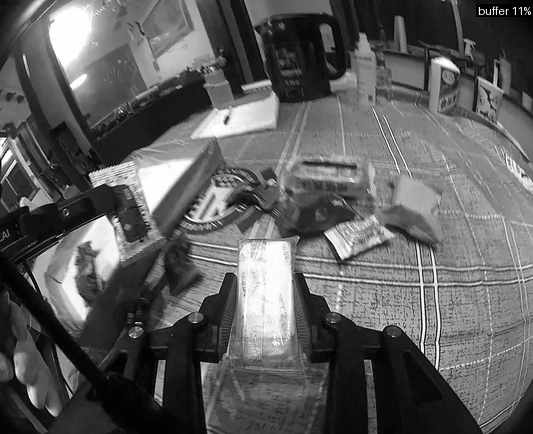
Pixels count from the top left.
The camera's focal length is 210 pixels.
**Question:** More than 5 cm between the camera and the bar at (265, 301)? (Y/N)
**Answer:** Y

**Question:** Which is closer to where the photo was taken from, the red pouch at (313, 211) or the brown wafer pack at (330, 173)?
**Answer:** The red pouch

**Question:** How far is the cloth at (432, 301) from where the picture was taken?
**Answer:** About 11.2 cm

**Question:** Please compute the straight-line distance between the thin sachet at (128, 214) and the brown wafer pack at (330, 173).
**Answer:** About 17.5 cm

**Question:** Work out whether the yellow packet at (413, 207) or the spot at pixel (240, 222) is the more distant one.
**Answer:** The spot at pixel (240, 222)

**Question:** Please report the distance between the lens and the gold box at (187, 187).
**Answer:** About 23.1 cm

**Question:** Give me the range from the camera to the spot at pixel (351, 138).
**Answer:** About 27.4 cm

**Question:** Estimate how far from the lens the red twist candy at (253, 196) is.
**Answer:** About 21.0 cm

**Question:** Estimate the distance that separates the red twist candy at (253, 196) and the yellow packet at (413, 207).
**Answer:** About 15.4 cm

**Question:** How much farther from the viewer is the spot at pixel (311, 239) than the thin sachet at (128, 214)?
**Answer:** About 6.0 cm

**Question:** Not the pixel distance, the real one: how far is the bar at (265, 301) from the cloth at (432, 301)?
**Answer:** About 13.3 cm

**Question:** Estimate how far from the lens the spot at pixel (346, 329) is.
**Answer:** About 7.0 cm

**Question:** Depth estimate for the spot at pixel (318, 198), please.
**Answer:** About 15.9 cm

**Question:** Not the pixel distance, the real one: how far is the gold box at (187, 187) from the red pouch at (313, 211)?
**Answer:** About 15.4 cm

